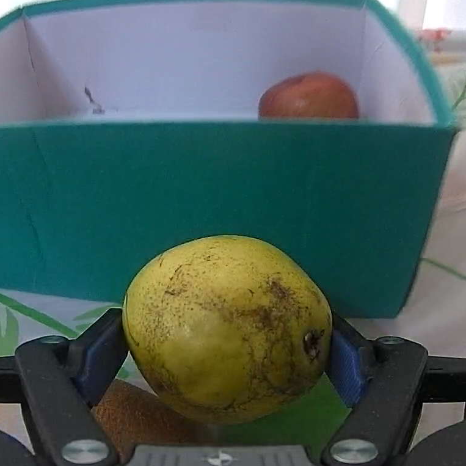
how far is the red apple from the camera along each axis (x forward, y left, z up)? give three numbers in inches. Answer: (11.2, -2.5, 2.9)
